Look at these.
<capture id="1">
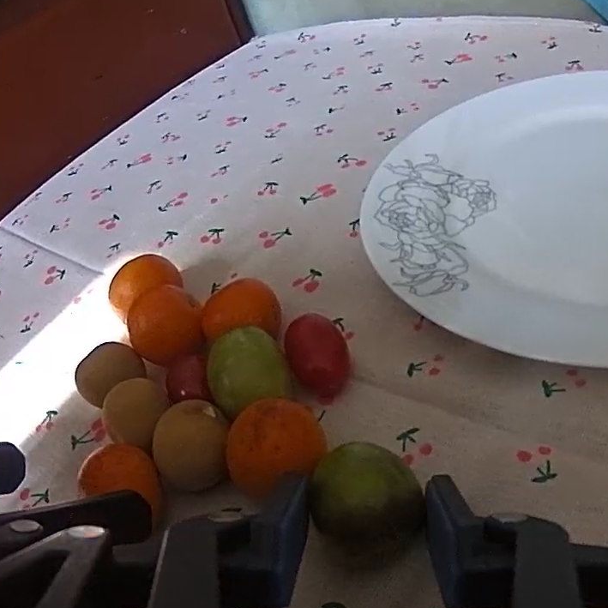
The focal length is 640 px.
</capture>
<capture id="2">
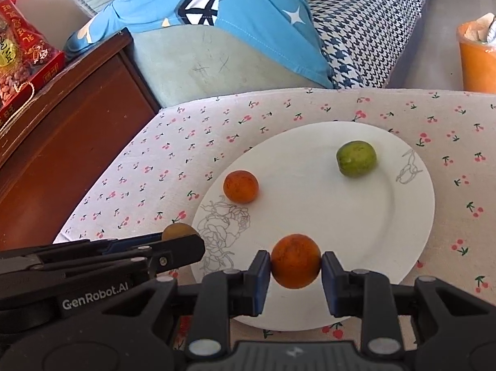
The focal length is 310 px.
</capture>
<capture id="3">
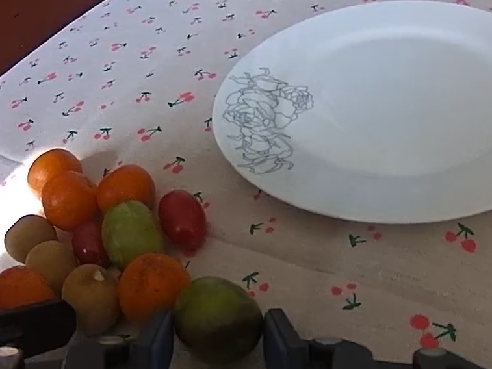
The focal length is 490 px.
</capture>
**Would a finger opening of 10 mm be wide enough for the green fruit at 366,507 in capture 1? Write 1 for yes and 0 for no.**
0

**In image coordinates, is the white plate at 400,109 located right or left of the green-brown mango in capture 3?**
right

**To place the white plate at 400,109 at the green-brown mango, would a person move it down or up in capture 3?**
down

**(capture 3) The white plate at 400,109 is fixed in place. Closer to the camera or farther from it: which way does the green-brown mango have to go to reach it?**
farther

